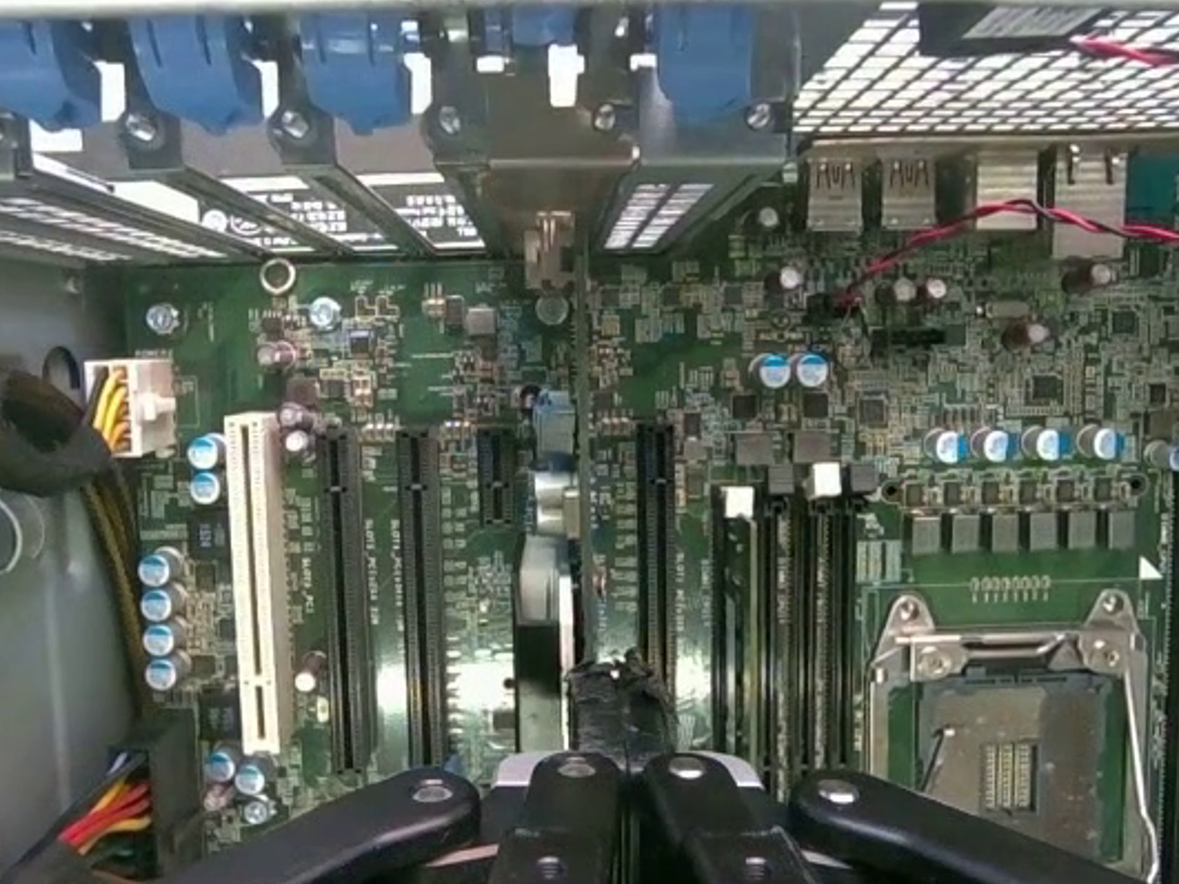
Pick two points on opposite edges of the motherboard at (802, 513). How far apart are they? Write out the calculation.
Physical size ≈ 27.3 cm
Endpoints: (138, 492), (1170, 526)
Apparent size = √((1170 − 138)² + (526 − 492)²) = 1033 px
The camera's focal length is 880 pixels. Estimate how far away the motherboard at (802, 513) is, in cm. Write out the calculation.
Distance from the camera = focal length × physical size / apparent size = 880 × 27.3 / 1033 = 23.3 cm
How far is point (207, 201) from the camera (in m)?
0.139
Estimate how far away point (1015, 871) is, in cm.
8.5
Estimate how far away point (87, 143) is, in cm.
11.7
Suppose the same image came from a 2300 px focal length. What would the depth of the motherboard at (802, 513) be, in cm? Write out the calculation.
Distance from the camera = focal length × physical size / apparent size = 2300 × 27.3 / 1033 = 60.8 cm
